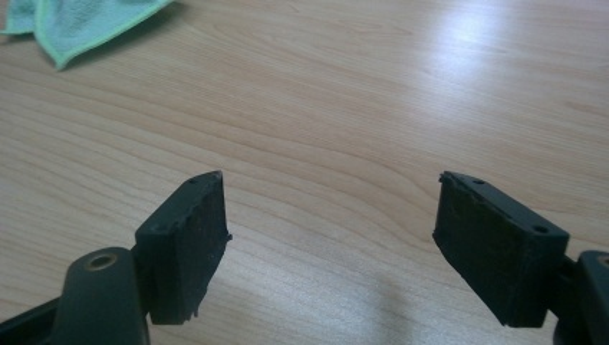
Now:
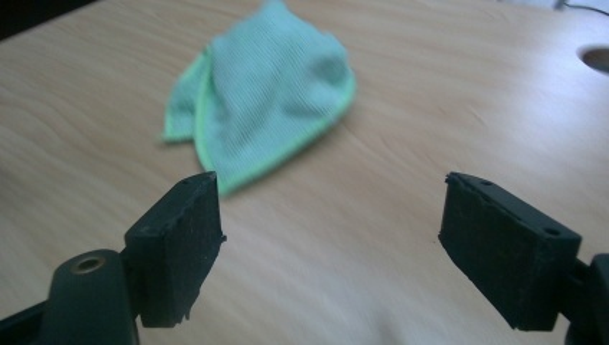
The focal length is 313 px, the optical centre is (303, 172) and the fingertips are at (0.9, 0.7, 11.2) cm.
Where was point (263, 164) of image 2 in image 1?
[100, 38]
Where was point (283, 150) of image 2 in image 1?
[119, 28]
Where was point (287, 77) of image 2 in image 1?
out of view
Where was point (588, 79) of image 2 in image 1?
out of view
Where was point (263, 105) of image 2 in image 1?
out of view
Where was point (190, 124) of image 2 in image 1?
[31, 22]
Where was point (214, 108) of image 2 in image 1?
[53, 4]
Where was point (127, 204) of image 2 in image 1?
out of view
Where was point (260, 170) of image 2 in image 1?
[97, 44]
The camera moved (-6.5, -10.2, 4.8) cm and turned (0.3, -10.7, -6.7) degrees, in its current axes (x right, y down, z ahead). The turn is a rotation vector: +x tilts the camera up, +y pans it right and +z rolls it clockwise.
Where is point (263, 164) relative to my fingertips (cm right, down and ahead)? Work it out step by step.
In image 1: (100, 38)
Lens distortion: small
Without the rotation = (100, 38) rotated by (-0.3, 10.7, 6.7) degrees = (190, 34)
Parallax in y = 34 − 164 = -130 px
Pixels from centre = 34 − 172 = -138 px
Depth = (focal length × move down − pixels from centre × move ahead) / parallax = (313 × (-10.2) − (-138) × 4.8) / (-130) = (-3192.6 − (-662.4)) / (-130) = -2530.2 / (-130) = 19.5 cm
Right of the camera = (x − centre x) × depth / focal length = (263 − 303) × 19.5 / 313 = -2.5 cm
Down from the camera = (y − centre y) × depth / focal length = (164 − 172) × 19.5 / 313 = -0.5 cm
Offset = (right, down, depth) − fingertips = (-2.5, -0.5, 19.5) − (0.9, 0.7, 11.2) = (-3.4, -1.2, 8.3) cm
Would closing now pinch that exact spot? no
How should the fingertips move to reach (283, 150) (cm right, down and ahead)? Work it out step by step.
In image 1: (119, 28)
Lens distortion: small
Without the rotation = (119, 28) rotated by (-0.3, 10.7, 6.7) degrees = (207, 26)
Parallax in y = 26 − 150 = -124 px
Pixels from centre = 26 − 172 = -146 px
Depth = (focal length × move down − pixels from centre × move ahead) / parallax = (313 × (-10.2) − (-146) × 4.8) / (-124) = (-3192.6 − (-700.8)) / (-124) = -2491.8 / (-124) = 20.1 cm
Right of the camera = (x − centre x) × depth / focal length = (283 − 303) × 20.1 / 313 = -1.3 cm
Down from the camera = (y − centre y) × depth / focal length = (150 − 172) × 20.1 / 313 = -1.4 cm
Offset = (right, down, depth) − fingertips = (-1.3, -1.4, 20.1) − (0.9, 0.7, 11.2) = (-2.2, -2.1, 8.9) cm
Would closing now pinch that exact spot? no
